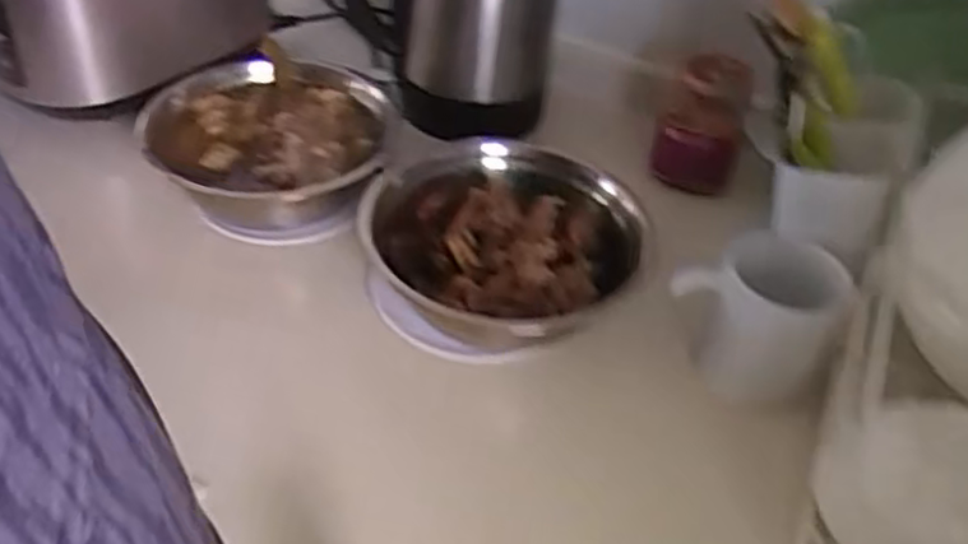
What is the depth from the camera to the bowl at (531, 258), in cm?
64.7
